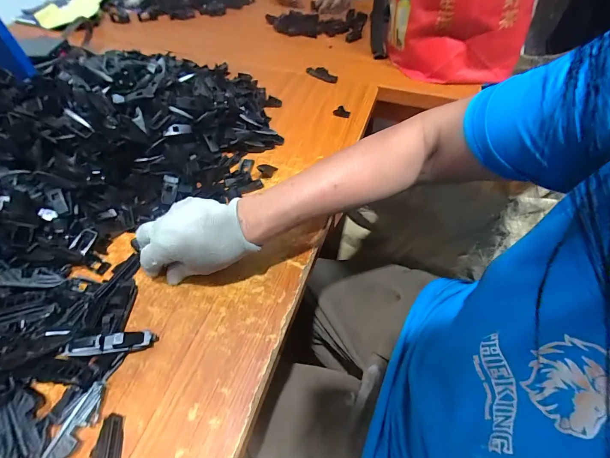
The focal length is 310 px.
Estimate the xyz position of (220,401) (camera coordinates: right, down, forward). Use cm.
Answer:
(-8.2, 16.6, 29.9)

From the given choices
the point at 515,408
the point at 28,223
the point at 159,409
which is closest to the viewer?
the point at 515,408

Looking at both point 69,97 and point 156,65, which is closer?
point 69,97

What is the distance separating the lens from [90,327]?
1.036 feet

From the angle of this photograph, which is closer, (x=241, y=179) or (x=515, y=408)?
(x=515, y=408)

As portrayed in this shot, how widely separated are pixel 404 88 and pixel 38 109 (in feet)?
2.056

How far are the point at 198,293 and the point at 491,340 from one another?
0.300 meters

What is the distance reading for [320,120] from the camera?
581mm

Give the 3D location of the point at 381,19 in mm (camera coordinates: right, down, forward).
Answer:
(211, -575, 849)

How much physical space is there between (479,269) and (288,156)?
0.370 metres

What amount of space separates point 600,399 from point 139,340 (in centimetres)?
36.9

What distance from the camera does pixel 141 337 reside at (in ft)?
1.054

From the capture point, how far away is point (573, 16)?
0.754m

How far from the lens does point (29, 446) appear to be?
0.265m

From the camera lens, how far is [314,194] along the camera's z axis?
329mm

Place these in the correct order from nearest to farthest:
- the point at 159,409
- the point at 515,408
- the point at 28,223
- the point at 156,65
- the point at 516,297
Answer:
the point at 515,408
the point at 516,297
the point at 159,409
the point at 28,223
the point at 156,65

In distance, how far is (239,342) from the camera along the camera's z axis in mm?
331

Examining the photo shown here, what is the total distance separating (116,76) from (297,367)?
48.9cm

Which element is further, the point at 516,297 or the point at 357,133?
the point at 357,133

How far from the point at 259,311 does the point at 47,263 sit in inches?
9.91

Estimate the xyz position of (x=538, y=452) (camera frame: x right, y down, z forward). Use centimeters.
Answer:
(14.4, 13.7, 19.1)

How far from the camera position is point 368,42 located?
0.804 meters

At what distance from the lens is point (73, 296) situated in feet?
1.104
